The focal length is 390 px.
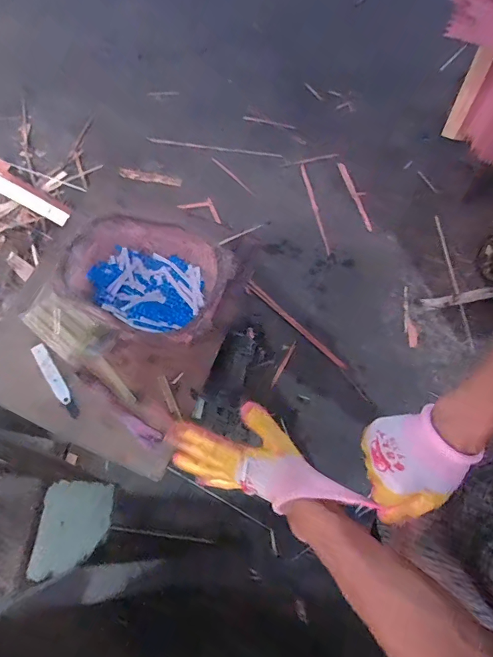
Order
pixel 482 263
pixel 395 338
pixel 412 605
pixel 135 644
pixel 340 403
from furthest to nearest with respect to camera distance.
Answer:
pixel 482 263 → pixel 395 338 → pixel 340 403 → pixel 135 644 → pixel 412 605

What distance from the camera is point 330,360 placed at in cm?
161.7

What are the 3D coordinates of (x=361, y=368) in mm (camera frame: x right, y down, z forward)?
(482, 168, 1619)

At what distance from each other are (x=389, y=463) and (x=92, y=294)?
62.2 centimetres

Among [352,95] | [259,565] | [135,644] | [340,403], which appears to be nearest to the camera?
[135,644]

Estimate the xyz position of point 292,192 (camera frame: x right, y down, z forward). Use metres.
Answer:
(0.235, -0.694, 1.969)

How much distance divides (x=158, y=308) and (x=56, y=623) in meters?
0.988

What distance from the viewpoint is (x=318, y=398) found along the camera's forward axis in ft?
4.961

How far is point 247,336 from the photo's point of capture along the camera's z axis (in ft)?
3.423

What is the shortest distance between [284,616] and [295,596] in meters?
0.067

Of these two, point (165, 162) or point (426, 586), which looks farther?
point (165, 162)

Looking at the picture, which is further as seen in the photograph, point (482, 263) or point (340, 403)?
point (482, 263)

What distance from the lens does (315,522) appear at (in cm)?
45.8

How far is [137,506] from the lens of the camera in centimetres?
130.4

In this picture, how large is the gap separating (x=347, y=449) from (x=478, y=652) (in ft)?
3.598

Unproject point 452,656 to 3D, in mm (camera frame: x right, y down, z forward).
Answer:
(182, 290, 342)

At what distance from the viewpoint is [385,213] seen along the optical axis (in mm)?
2130

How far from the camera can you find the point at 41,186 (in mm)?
1887

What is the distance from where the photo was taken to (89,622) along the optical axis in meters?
1.118

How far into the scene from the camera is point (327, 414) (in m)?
1.484

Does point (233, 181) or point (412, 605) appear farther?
point (233, 181)

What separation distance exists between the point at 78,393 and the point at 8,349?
19.2 centimetres

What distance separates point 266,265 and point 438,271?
814mm
